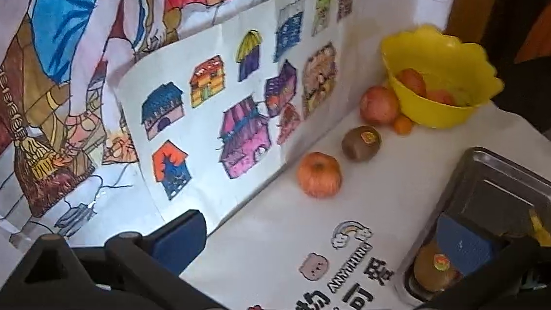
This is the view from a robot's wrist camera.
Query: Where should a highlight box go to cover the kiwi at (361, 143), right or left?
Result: right
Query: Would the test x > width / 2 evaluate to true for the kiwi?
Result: yes
